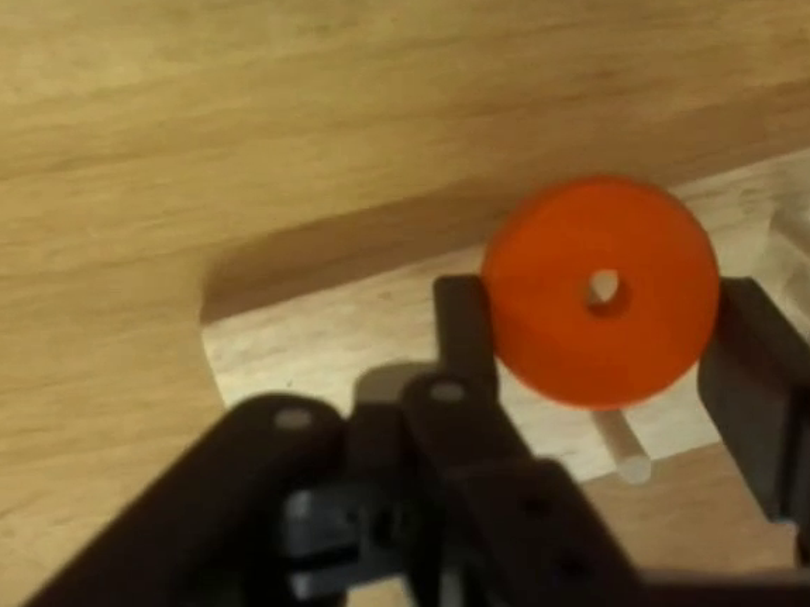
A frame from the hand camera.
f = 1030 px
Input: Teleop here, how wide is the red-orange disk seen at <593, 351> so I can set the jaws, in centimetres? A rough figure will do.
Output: 3
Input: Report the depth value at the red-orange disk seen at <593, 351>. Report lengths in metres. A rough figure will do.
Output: 0.15
